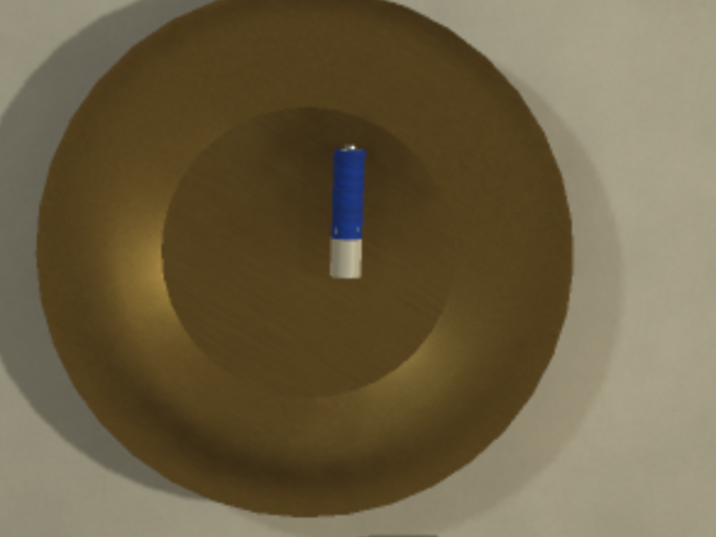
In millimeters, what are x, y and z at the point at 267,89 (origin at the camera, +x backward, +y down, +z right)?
(-390, -61, -30)

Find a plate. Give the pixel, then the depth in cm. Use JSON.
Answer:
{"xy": [243, 240], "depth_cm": 40.1}

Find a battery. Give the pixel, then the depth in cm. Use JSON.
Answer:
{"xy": [348, 213], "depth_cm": 38.9}

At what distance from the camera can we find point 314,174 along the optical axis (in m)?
0.397

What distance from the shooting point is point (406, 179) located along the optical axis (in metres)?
0.397

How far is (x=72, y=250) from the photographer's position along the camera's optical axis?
0.390 meters

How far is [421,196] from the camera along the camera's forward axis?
1.306 ft

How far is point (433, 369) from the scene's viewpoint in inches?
15.87

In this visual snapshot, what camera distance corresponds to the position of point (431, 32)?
0.376 meters

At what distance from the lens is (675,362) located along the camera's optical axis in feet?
1.347

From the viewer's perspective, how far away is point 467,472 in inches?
16.40
